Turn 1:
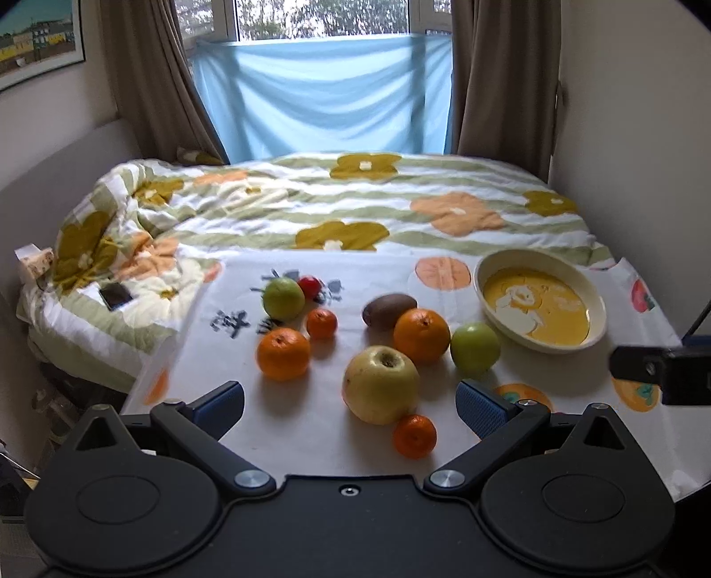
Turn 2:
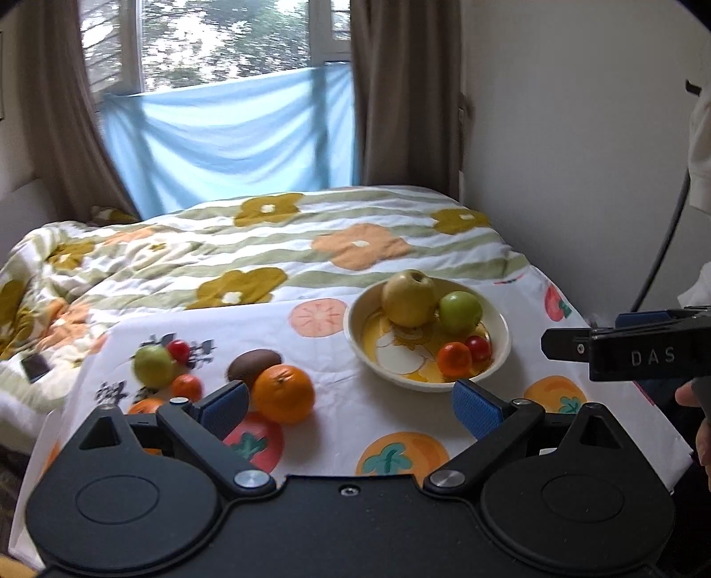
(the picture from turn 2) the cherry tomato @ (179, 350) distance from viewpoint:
37.1cm
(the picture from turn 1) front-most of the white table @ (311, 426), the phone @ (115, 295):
the white table
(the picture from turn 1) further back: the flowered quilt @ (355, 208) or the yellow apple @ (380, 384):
the flowered quilt
